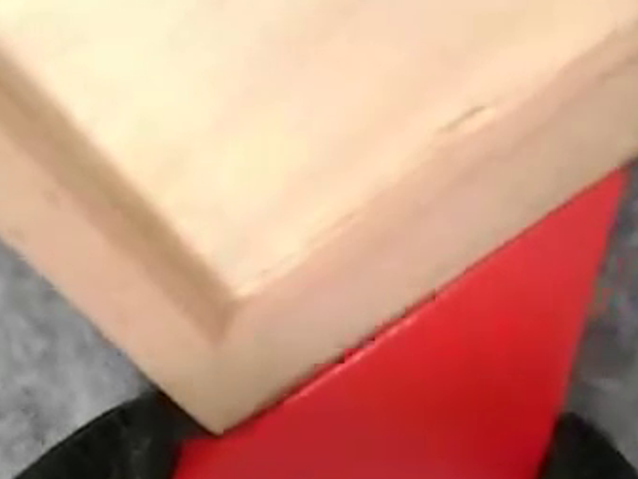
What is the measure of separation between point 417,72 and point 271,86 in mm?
16

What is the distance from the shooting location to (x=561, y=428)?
0.366ft

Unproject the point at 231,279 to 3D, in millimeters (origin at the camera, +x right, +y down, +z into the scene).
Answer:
(-11, 5, 106)

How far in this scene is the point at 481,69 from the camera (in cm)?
9.6

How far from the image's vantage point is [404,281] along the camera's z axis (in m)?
0.099

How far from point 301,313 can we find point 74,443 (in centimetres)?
3.3

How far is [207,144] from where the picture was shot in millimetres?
99

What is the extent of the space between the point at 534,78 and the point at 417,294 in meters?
0.027

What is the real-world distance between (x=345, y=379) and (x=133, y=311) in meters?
0.027

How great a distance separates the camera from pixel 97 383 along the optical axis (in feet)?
0.376

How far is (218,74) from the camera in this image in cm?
9.6

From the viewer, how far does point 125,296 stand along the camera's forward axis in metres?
0.098

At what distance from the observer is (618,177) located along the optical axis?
0.095 metres

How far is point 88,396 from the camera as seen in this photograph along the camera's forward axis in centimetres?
11.5

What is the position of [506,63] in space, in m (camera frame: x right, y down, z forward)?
(0.020, -0.019, 0.096)

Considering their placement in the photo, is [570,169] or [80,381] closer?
[570,169]

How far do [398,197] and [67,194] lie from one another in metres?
0.037

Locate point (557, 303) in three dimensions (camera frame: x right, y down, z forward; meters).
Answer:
(0.027, 0.007, 0.099)
